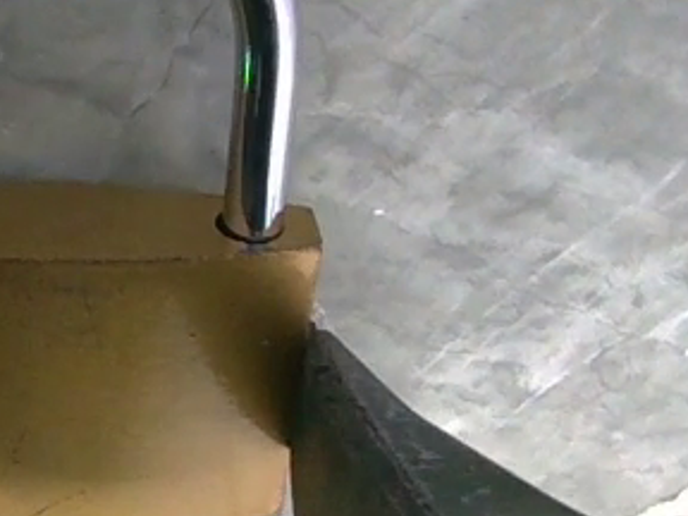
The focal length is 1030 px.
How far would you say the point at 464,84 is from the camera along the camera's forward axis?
14.8cm

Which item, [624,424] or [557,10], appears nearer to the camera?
[557,10]

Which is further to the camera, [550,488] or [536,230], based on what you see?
[550,488]

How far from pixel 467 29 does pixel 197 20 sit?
0.04 m

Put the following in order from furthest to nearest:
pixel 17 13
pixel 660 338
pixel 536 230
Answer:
pixel 660 338 → pixel 536 230 → pixel 17 13

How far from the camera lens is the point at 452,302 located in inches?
6.80

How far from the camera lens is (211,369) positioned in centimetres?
13.2

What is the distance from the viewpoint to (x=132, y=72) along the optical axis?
0.13 meters

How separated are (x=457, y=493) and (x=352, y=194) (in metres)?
0.07

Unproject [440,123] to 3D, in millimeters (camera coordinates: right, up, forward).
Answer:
(13, 19, 151)

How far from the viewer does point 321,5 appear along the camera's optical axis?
0.13 m

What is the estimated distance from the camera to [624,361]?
0.635 ft

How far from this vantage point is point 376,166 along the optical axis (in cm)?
15.2

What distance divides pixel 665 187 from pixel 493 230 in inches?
1.09

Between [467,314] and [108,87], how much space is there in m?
0.07

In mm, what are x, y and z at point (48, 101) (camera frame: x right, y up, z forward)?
(-38, 20, 129)

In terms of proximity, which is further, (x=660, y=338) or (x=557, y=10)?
(x=660, y=338)

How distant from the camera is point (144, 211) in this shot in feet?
0.44

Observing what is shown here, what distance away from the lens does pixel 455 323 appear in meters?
0.18

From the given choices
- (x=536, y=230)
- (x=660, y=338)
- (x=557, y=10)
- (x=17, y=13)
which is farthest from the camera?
(x=660, y=338)

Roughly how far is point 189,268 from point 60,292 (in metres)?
0.02

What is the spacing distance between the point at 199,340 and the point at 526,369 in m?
0.08

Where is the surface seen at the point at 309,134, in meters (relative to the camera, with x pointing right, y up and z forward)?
(-0.005, 0.017, 0.145)
